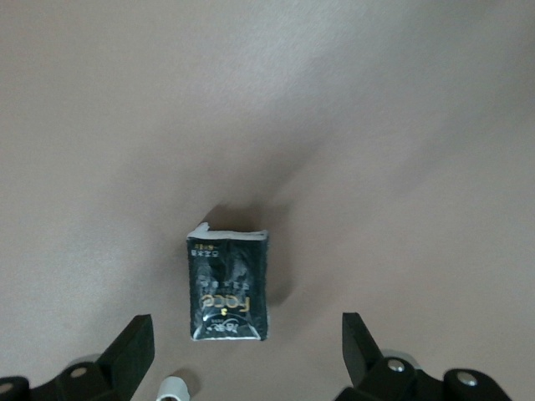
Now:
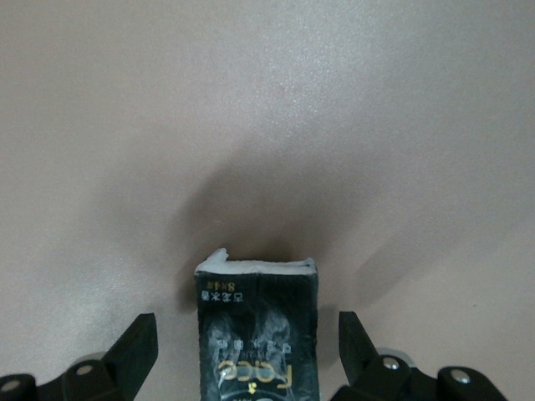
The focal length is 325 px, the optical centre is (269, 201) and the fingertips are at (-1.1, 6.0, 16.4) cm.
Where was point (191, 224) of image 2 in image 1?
[183, 204]
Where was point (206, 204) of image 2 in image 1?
[194, 190]
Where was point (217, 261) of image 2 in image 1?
[202, 231]
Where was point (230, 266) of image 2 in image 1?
[210, 234]
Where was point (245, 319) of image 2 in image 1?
[219, 267]
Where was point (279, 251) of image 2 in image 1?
[244, 224]
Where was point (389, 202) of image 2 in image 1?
[326, 180]
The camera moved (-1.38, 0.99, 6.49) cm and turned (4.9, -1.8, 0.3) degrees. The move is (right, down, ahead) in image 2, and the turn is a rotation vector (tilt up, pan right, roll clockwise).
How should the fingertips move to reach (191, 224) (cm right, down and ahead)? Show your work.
Match in image 1: (183, 204)
Lens distortion: small
With the camera's turn undone = (183, 204) rotated by (-4.9, 1.8, -0.3) degrees = (194, 232)
Disparity in y = 232 - 224 = 8 px, too small to triangulate
Depth by eye ~ 15.5 cm
Right of the camera = (x - centre x) * depth / focal length = (191 - 269) * 15.5 / 325 = -3.7 cm
Down from the camera = (y - centre y) * depth / focal length = (224 - 201) * 15.5 / 325 = 1.1 cm
Offset = (right, down, depth) - fingertips = (-3.7, 1.1, 15.5) - (-1.1, 6.0, 16.4) = (-2.6, -4.9, -0.9) cm
Between the fingers? no
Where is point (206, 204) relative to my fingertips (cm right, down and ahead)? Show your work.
Match in image 1: (194, 190)
Lens distortion: small
With the camera's turn undone = (194, 190) rotated by (-4.9, 1.8, -0.3) degrees = (205, 218)
Disparity in y = 218 - 204 = 14 px
Pixels from centre = 218 - 201 = 17 px
Depth = (focal length * move down - pixels from centre * move ahead) / disparity = (325 * 0.99 - 17 * 6.49) / 14 = (321.75 - 110.33) / 14 = 211.42 / 14 = 15.1 cm
Right of the camera = (x - centre x) * depth / focal length = (206 - 269) * 15.1 / 325 = -2.9 cm
Down from the camera = (y - centre y) * depth / focal length = (204 - 201) * 15.1 / 325 = 0.1 cm
Offset = (right, down, depth) - fingertips = (-2.9, 0.1, 15.1) - (-1.1, 6.0, 16.4) = (-1.8, -5.9, -1.3) cm
Between the fingers? no
